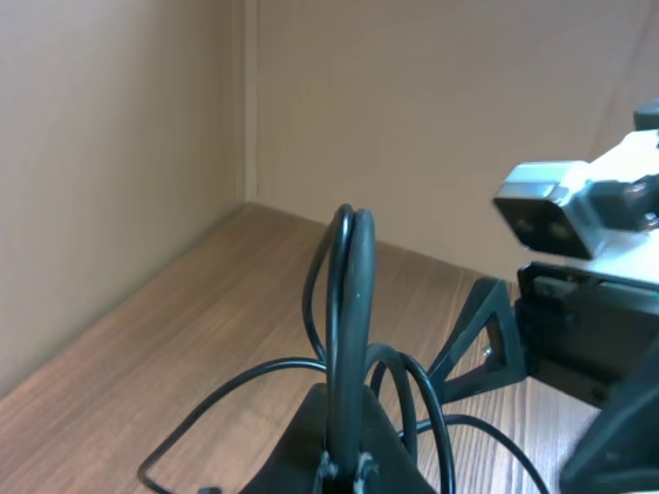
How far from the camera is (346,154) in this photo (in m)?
0.899

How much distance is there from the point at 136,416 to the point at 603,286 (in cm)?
57.0

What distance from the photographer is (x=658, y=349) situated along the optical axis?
0.162 metres

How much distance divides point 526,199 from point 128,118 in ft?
2.071

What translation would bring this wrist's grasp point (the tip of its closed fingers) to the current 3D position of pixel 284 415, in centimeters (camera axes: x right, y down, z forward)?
(-6.2, 19.2, 50.2)

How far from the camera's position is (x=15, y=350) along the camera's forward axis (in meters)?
0.606

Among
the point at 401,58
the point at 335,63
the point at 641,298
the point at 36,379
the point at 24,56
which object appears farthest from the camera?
the point at 335,63

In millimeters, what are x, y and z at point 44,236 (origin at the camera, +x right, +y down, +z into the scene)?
(-374, -14, 595)

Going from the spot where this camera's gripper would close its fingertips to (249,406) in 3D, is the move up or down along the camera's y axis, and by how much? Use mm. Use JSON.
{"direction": "down", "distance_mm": 182}

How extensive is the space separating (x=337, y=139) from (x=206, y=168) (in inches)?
10.33

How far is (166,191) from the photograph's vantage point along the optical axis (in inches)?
31.24

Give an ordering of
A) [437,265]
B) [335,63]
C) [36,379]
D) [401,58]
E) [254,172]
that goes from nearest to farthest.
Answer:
[36,379], [401,58], [335,63], [437,265], [254,172]

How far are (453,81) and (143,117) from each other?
50.6 cm

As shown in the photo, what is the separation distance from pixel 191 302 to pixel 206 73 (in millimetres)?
405

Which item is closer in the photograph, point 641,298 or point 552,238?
point 641,298

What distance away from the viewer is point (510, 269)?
0.870 m

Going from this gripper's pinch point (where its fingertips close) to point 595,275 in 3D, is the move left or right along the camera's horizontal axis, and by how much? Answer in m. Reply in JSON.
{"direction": "right", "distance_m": 0.121}

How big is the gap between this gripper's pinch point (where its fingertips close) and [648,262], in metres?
0.165

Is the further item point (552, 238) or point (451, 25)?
point (451, 25)

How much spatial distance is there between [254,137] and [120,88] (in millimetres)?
361

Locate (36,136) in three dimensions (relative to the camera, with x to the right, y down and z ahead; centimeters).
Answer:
(-35.4, -13.4, 54.6)

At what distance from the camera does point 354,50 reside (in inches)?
31.02

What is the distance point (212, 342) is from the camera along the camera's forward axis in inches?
27.23

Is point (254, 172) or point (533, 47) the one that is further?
point (254, 172)

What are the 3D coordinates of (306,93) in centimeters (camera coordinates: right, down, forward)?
(-4.3, -29.8, 86.8)

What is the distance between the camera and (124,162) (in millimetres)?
684

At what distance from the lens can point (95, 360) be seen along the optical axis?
646 mm
